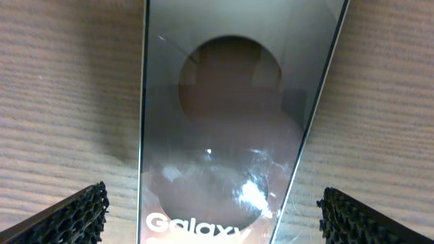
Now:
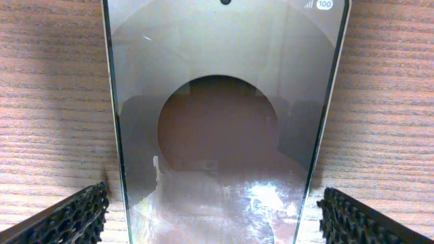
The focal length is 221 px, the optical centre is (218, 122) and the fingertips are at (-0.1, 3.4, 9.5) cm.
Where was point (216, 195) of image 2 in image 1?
[222, 148]
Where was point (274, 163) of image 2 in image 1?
[275, 122]
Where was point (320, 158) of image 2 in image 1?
[314, 125]
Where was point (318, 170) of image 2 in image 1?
[311, 136]
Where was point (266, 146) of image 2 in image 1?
[270, 103]
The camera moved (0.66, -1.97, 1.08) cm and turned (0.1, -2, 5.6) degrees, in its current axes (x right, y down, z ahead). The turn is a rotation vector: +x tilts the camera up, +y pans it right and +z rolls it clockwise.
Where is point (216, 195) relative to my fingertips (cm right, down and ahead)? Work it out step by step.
Same point in image 1: (222, 148)
Lens distortion: small
Without the rotation = (222, 148) rotated by (-0.1, 2, -5.6) degrees = (232, 148)
Shift in y = 148 - 195 = -47 px
Pixels from centre = 148 - 122 = 26 px
Depth = (focal length * move down - pixels from centre * move ahead) / shift = (221 * (-1.97) - 26 * 1.08) / (-47) = (-435.37 - 28.08) / (-47) = -463.45 / (-47) = 9.9 cm
Right of the camera = (x - centre x) * depth / focal length = (216 - 218) * 9.9 / 221 = -0.1 cm
Down from the camera = (y - centre y) * depth / focal length = (195 - 122) * 9.9 / 221 = 3.3 cm
From the fingertips = (right, down, depth) - fingertips = (-0.1, 3.3, 9.9) - (-0.1, 3.4, 9.5) = (0.0, -0.1, 0.4) cm
Between the fingers? yes
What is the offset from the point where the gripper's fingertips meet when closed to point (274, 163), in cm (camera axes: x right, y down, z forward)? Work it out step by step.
Same point in image 1: (275, 122)
Lens distortion: small
Without the rotation = (275, 122) rotated by (-0.1, 2, -5.6) degrees = (283, 116)
Shift in y = 116 - 163 = -47 px
Pixels from centre = 116 - 122 = -6 px
Depth = (focal length * move down - pixels from centre * move ahead) / shift = (221 * (-1.97) - (-6) * 1.08) / (-47) = (-435.37 - (-6.48)) / (-47) = -428.89 / (-47) = 9.1 cm
Right of the camera = (x - centre x) * depth / focal length = (274 - 218) * 9.1 / 221 = 2.3 cm
Down from the camera = (y - centre y) * depth / focal length = (163 - 122) * 9.1 / 221 = 1.7 cm
From the fingertips = (right, down, depth) - fingertips = (2.3, 1.7, 9.1) - (-0.1, 3.4, 9.5) = (2.4, -1.7, -0.4) cm
Between the fingers? maybe
